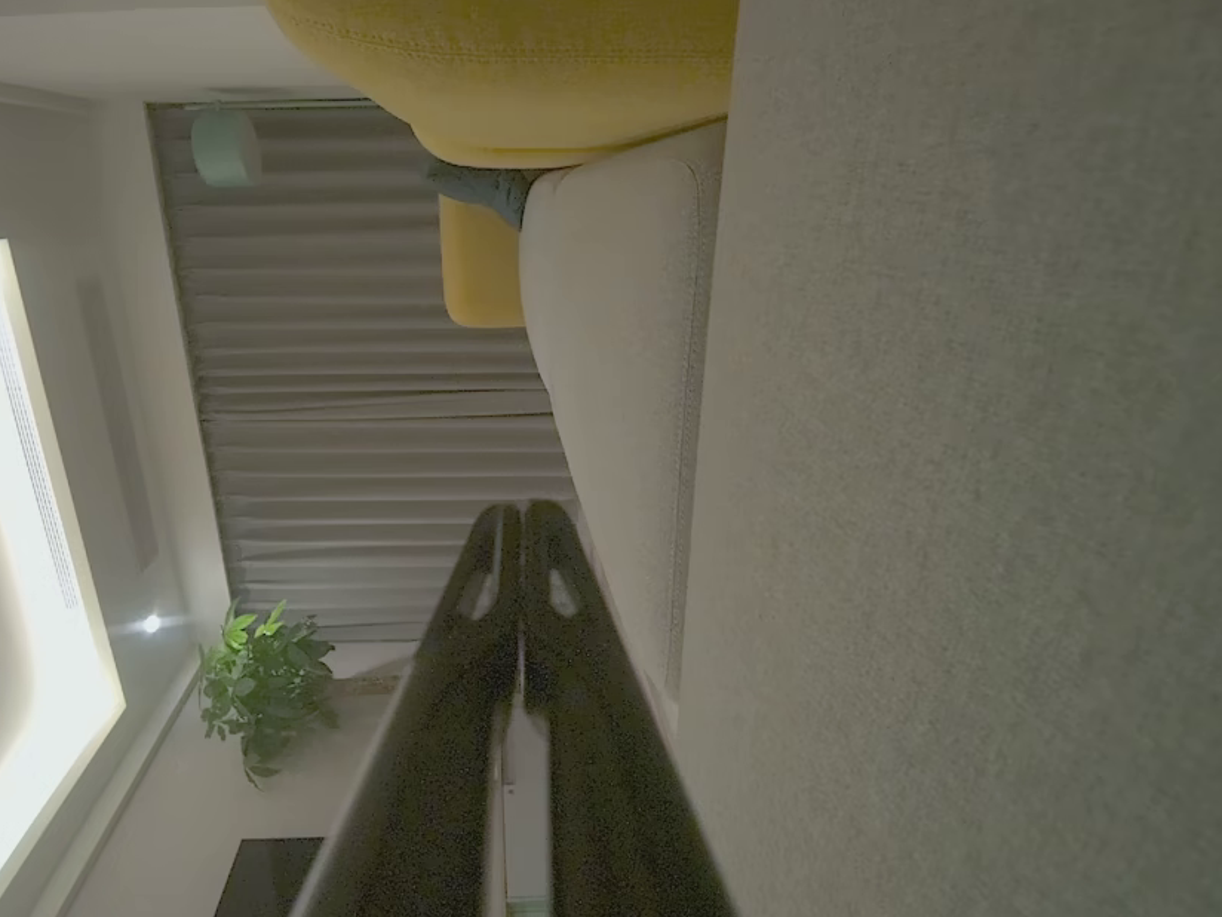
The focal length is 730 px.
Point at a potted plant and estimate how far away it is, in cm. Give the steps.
Position in the image: (264, 681)
Endpoints: (205, 730), (318, 637)
Size in the image = sqrt((318 - 205)**2 + (730 - 637)**2) = 146 px
Actual size ~ 73.5 cm
Distance from the camera = focal length * actual size / size in the image = 730 * 73.5 / 146 = 367.5 cm
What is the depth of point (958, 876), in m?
0.186
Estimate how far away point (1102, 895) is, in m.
0.143
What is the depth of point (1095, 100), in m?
0.137
